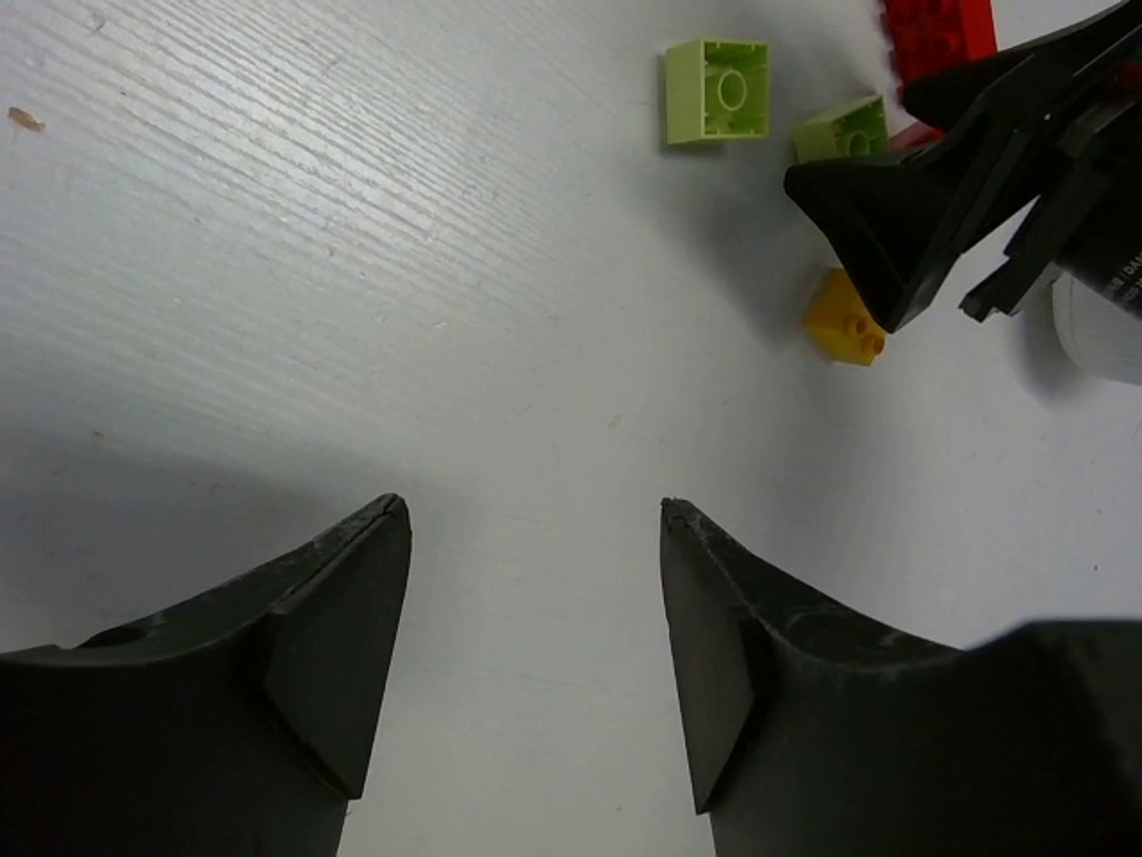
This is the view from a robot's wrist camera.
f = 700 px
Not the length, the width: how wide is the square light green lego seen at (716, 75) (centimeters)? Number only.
3.7
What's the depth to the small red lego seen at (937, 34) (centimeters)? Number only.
28.6
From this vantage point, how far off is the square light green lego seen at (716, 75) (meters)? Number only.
0.241
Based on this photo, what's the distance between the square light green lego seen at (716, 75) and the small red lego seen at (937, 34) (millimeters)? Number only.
118
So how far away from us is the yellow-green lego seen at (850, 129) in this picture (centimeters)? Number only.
27.9
